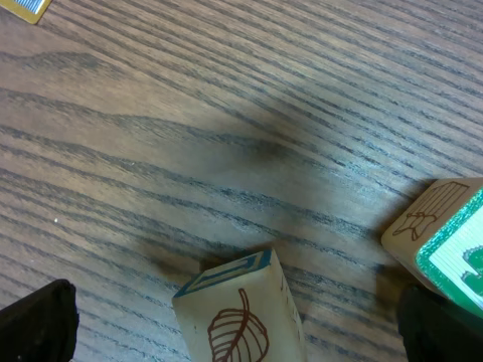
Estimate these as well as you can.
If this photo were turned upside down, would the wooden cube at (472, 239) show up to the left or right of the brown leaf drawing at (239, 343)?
left

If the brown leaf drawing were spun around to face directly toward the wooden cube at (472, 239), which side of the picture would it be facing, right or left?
right

